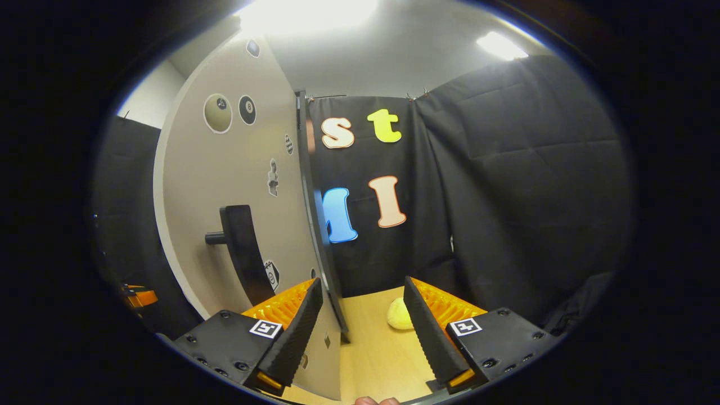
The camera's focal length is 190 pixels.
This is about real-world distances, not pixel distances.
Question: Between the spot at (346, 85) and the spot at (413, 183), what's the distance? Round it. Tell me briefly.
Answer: Somewhere around 10 in.

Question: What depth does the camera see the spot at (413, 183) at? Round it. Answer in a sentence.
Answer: The spot at (413, 183) sits about 10 in away.

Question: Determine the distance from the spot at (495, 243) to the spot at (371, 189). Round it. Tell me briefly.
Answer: Best guess: 8 in.

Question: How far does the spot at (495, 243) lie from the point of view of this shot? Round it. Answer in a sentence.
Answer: The depth is 7 in.

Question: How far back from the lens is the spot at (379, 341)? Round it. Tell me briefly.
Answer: Close to 5 in.

